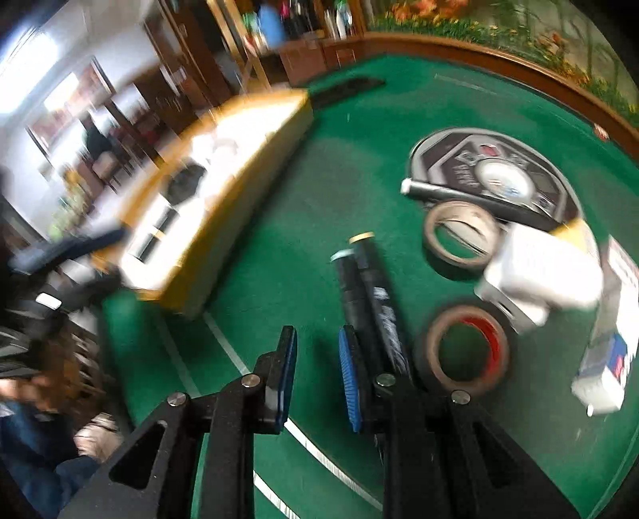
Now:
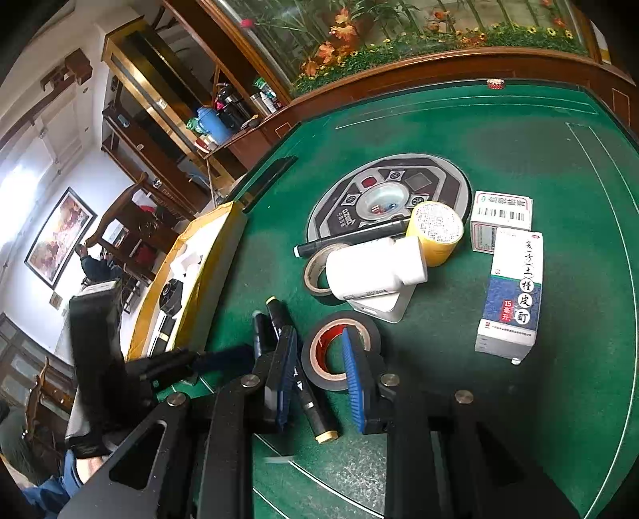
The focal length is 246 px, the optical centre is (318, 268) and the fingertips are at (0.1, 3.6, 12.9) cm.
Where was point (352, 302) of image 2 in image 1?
[503, 295]
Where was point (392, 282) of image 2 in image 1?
[564, 298]
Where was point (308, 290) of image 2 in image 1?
[429, 247]
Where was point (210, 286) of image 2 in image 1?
[251, 188]
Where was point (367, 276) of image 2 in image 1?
[553, 280]
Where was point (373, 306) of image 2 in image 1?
[524, 311]
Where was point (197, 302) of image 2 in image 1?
[232, 205]
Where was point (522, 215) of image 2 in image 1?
[635, 285]
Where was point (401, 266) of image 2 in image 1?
[580, 287]
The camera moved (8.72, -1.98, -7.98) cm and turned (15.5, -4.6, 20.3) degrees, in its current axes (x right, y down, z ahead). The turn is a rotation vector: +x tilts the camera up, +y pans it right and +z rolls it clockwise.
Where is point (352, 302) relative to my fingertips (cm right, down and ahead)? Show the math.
In image 1: (503, 295)
Lens distortion: too large to triangulate
Depth ≈ 18.1 cm
Right of the camera = (x - centre x) · depth / focal length = (352 - 318) · 18.1 / 246 = 2.5 cm
Down from the camera = (y - centre y) · depth / focal length = (302 - 268) · 18.1 / 246 = 2.5 cm
Offset = (right, down, depth) - fingertips = (2.5, 2.5, 18.1) - (0.1, 3.6, 12.9) = (2.4, -1.1, 5.2) cm
Between the fingers? no
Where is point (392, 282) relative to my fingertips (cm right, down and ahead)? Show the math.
In image 1: (564, 298)
Lens distortion: too large to triangulate
Depth ≈ 14.2 cm
Right of the camera = (x - centre x) · depth / focal length = (392 - 318) · 14.2 / 246 = 4.3 cm
Down from the camera = (y - centre y) · depth / focal length = (282 - 268) · 14.2 / 246 = 0.8 cm
Offset = (right, down, depth) - fingertips = (4.3, 0.8, 14.2) - (0.1, 3.6, 12.9) = (4.2, -2.8, 1.3) cm
Between the fingers? no
